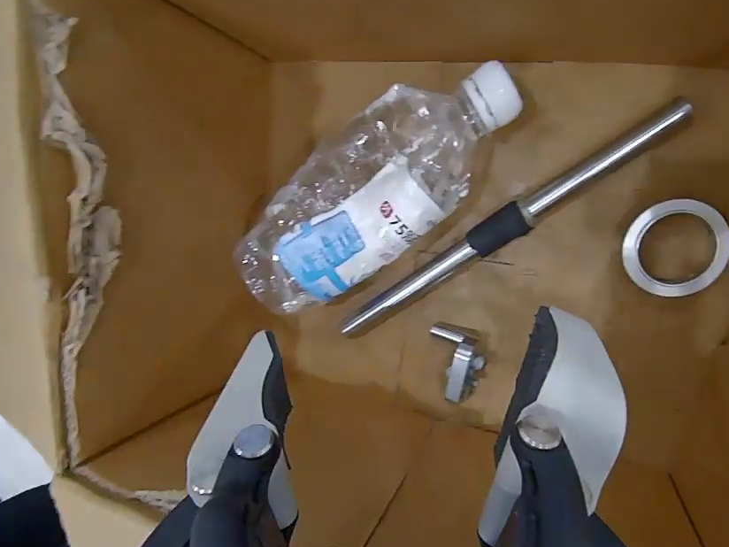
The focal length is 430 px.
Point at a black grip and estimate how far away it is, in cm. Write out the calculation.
Pixel: (505, 225)
Edges: (473, 247), (522, 215)
Span in the image = sqrt((522 - 473)^2 + (247 - 215)^2) = 59 px
Physical span ≈ 3.2 cm
Depth = focal length * physical span / span in the image = 430 * 3.2 / 59 = 23.3 cm
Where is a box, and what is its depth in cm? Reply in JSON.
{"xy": [147, 56], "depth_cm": 20.6}
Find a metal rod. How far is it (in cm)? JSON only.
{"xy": [662, 124], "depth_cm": 19.9}
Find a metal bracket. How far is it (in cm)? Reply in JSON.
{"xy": [470, 361], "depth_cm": 26.4}
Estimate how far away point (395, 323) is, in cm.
30.0
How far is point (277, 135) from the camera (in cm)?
28.8
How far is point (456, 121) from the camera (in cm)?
21.6
